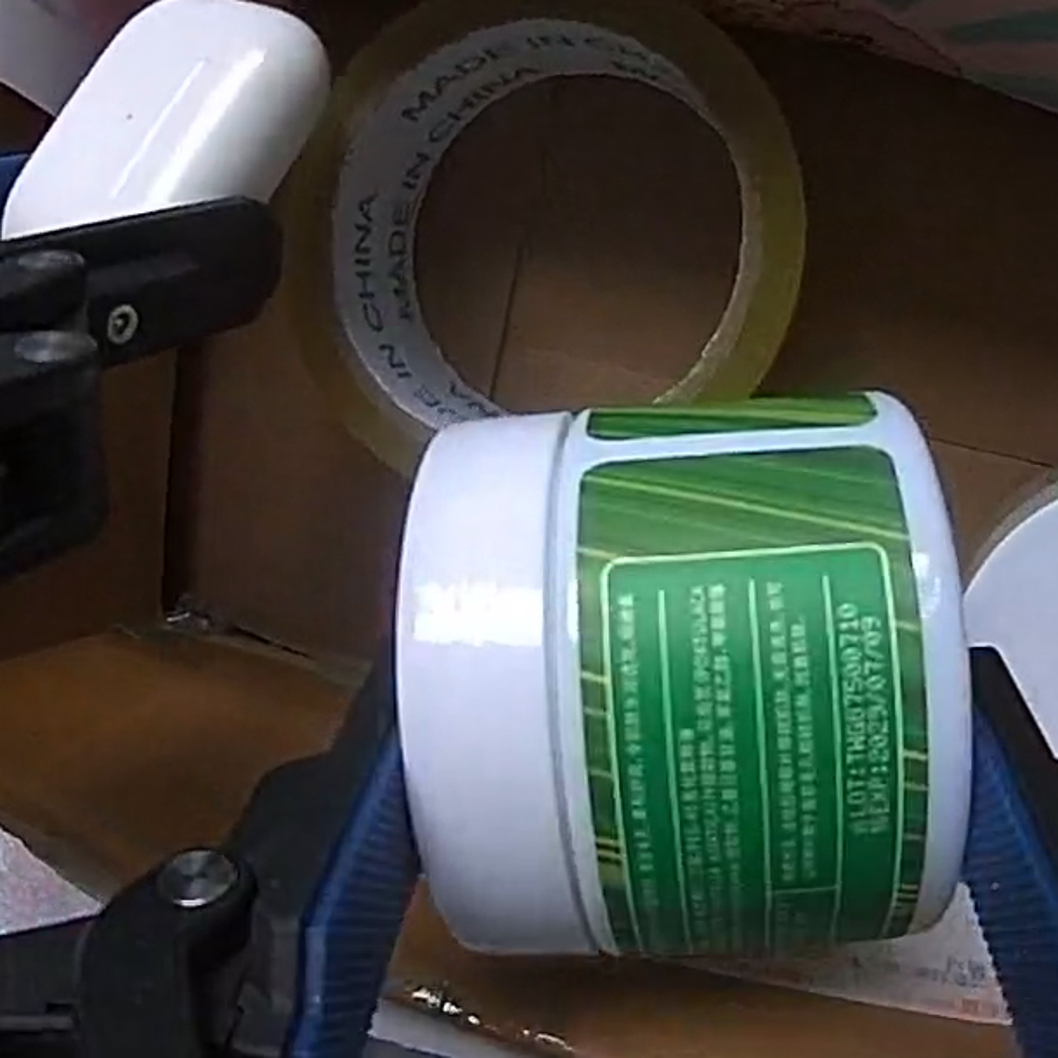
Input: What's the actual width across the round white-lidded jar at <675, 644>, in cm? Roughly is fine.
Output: My estimate is 5 cm.
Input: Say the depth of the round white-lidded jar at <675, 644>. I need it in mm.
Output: Close to 97 mm.
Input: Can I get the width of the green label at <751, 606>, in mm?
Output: It's about 32 mm across.
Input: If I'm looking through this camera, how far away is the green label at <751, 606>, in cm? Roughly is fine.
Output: Around 10 cm.
